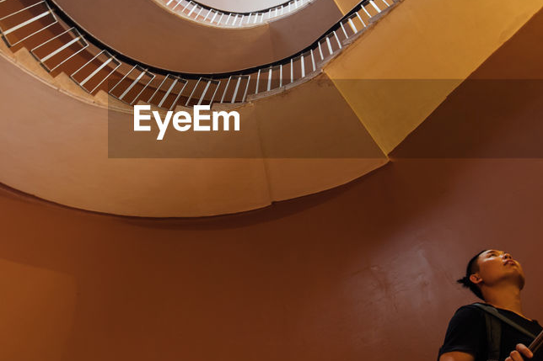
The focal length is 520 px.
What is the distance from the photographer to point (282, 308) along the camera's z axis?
4897 mm

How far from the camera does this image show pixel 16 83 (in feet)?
12.5

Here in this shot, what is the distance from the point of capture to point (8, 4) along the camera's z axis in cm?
578

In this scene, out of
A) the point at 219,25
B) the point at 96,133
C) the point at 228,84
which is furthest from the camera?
the point at 219,25

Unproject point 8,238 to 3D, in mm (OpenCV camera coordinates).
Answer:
(-2215, 474, 4490)

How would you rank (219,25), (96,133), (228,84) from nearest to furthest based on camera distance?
(96,133), (228,84), (219,25)

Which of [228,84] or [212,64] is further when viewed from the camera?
[212,64]

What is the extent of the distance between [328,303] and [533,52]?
2879 millimetres

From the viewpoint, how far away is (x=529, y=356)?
6.69 ft

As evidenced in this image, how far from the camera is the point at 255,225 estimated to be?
5031 mm

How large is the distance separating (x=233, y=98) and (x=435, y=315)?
267 cm

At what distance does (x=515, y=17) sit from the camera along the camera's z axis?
4.42 meters

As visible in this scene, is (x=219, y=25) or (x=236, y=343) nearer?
(x=236, y=343)

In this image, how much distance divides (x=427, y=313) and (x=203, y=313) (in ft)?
6.44

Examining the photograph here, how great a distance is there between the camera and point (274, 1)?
32.4 feet

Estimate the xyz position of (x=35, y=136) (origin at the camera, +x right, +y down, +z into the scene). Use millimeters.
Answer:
(-1890, -361, 4172)

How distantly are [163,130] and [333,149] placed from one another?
1.53 m

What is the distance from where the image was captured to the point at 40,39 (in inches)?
243

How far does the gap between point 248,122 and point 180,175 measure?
2.55ft

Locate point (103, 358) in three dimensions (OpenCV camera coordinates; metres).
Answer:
(-1.43, 1.49, 4.65)

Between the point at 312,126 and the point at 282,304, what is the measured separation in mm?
1637

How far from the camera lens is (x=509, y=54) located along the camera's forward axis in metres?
4.54

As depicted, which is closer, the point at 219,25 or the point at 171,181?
the point at 171,181
